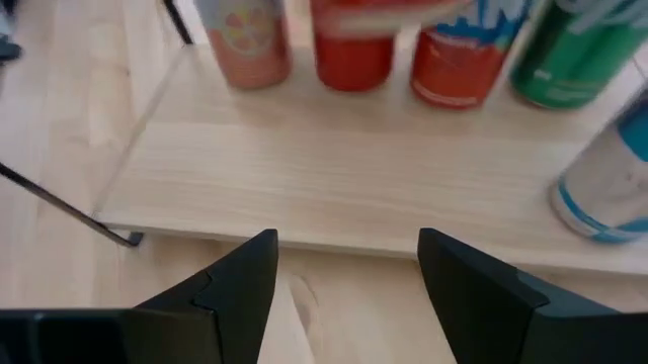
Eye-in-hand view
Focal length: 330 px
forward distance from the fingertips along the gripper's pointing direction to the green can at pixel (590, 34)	12 cm.
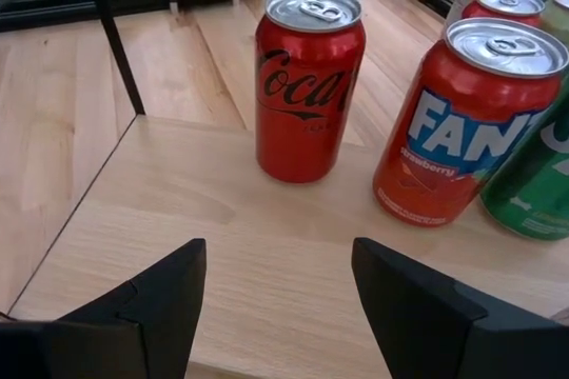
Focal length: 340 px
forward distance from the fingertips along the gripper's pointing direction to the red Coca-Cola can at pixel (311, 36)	10 cm.
